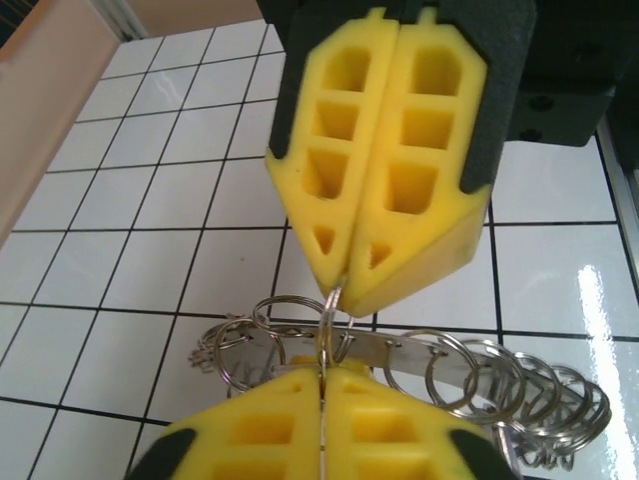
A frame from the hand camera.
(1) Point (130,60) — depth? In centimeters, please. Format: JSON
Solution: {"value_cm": 67.5}
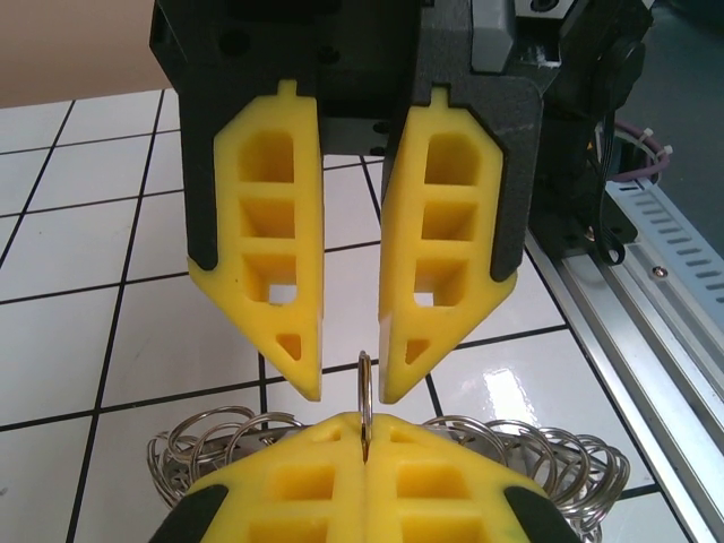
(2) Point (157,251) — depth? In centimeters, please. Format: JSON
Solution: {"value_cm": 34.9}
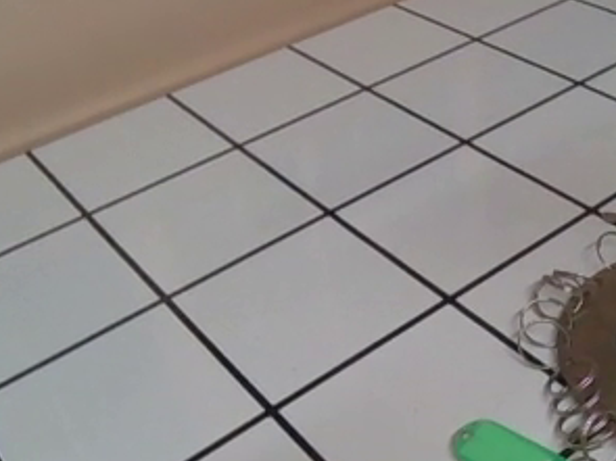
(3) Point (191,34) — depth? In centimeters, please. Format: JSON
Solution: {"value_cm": 64.0}
